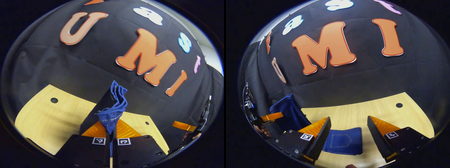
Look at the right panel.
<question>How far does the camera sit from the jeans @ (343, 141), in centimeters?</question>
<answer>27.2</answer>
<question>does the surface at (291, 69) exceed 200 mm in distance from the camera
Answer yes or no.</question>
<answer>yes</answer>
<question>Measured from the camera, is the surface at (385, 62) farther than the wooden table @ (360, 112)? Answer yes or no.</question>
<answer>no</answer>
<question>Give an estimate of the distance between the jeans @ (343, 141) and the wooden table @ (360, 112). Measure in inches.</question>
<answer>10.2</answer>
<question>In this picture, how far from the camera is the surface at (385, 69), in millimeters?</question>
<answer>372</answer>
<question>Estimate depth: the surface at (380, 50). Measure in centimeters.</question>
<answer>32.0</answer>
